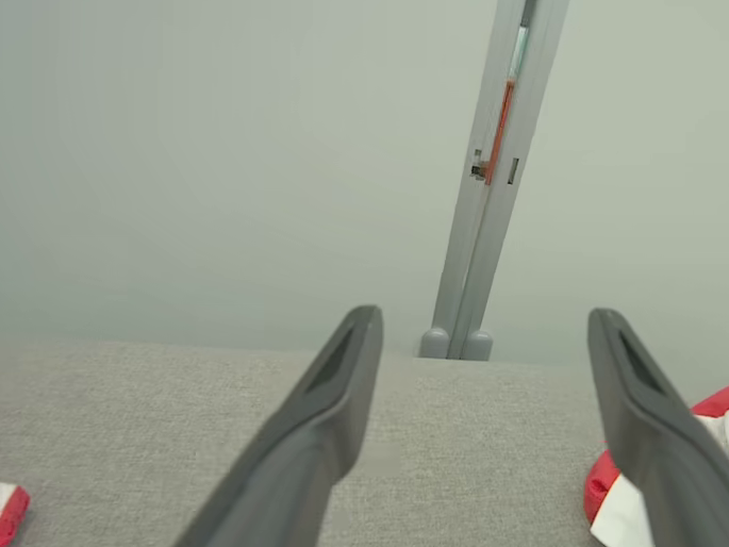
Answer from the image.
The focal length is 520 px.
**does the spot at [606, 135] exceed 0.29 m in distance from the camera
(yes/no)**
Yes

